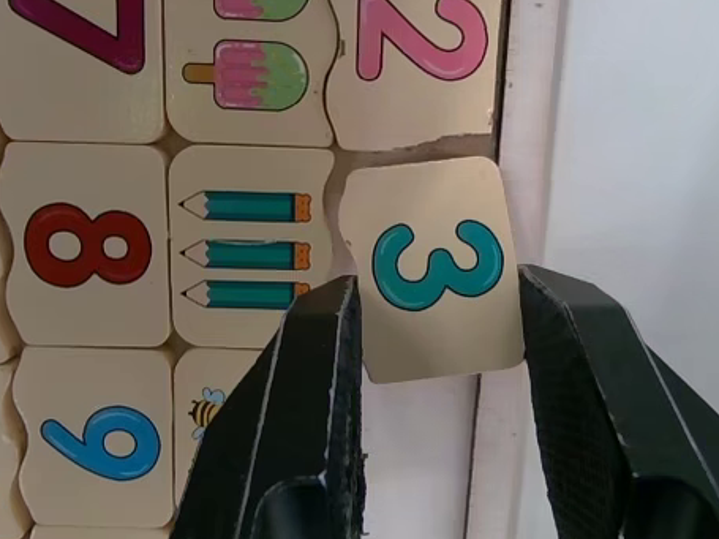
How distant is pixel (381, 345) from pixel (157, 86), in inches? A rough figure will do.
2 in
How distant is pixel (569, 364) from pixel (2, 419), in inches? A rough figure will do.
4 in
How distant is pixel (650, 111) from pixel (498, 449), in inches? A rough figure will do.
3 in
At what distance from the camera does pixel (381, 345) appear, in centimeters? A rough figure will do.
10 cm
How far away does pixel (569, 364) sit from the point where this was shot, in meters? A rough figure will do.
0.08 m
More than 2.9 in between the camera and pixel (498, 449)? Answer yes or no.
yes
